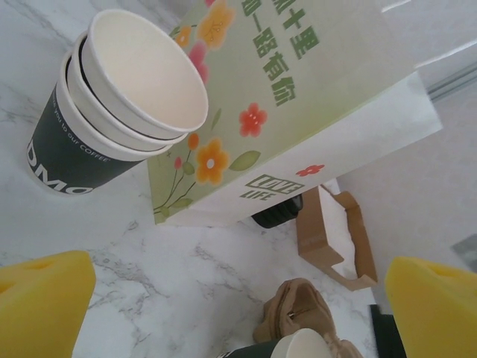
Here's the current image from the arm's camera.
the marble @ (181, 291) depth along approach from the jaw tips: 13.4 cm
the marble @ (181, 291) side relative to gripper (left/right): left
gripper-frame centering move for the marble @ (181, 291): left by 6.1 cm; down by 17.7 cm
